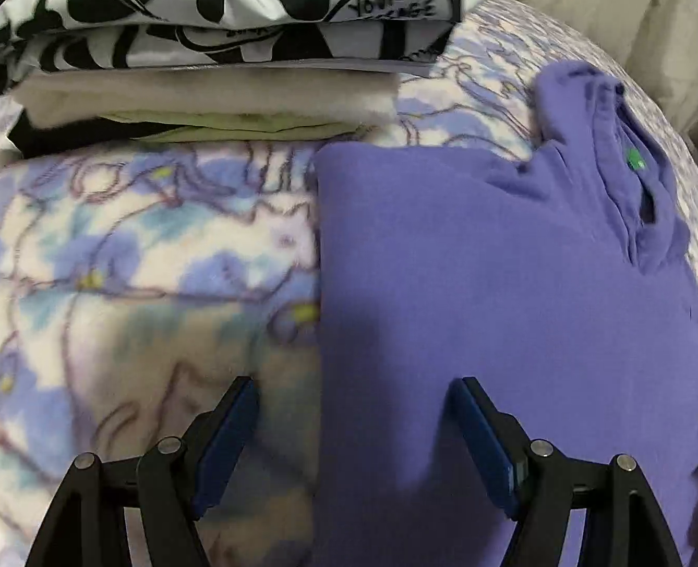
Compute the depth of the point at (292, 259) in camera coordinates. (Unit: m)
around 0.141 meters
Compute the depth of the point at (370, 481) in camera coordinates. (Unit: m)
around 0.091 meters
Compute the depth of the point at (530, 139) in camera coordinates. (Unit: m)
around 0.218 meters
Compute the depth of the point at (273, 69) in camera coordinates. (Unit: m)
around 0.123 meters
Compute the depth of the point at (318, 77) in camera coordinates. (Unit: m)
around 0.130 meters
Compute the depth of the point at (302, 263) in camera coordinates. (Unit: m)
around 0.141 meters
